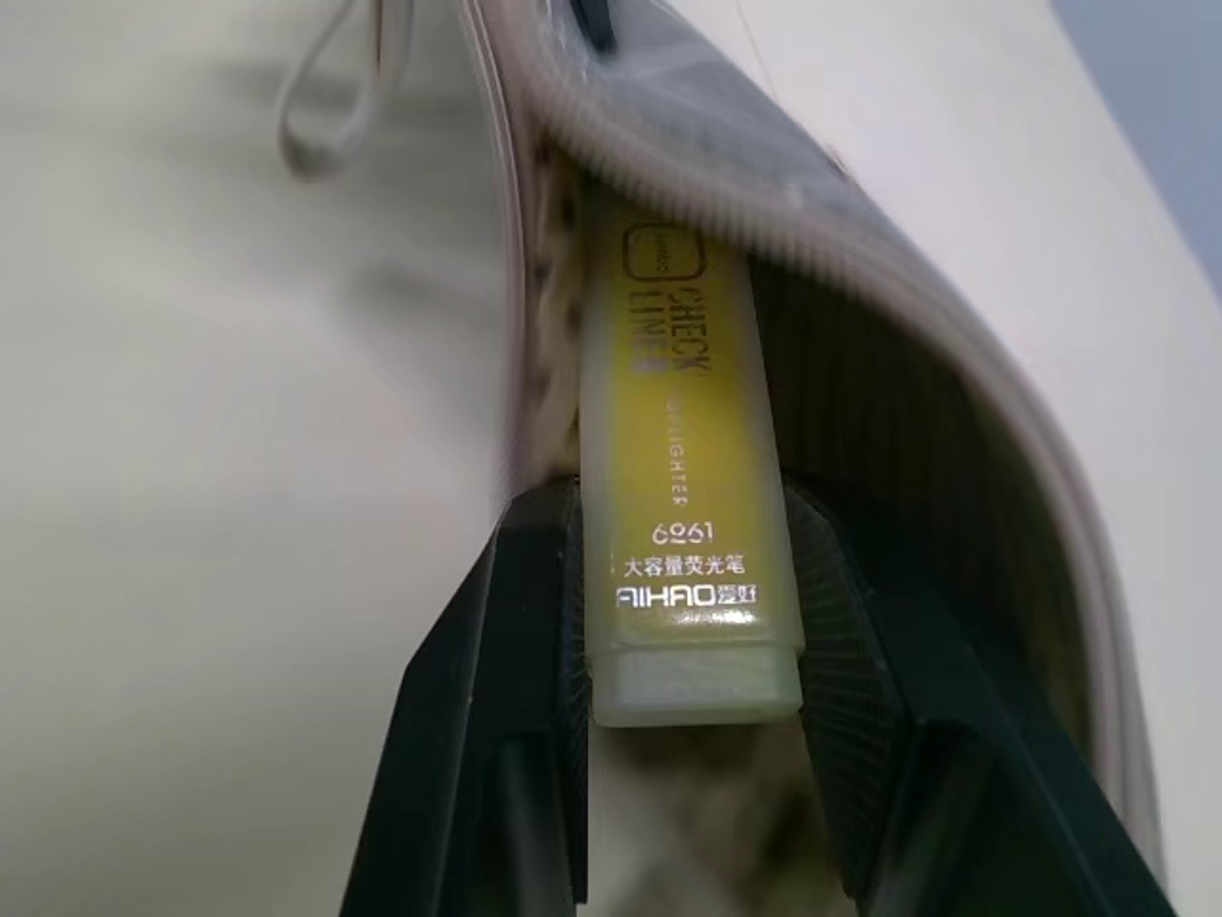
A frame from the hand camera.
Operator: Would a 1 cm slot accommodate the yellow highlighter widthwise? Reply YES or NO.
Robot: NO
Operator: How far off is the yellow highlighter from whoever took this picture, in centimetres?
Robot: around 8.8 cm
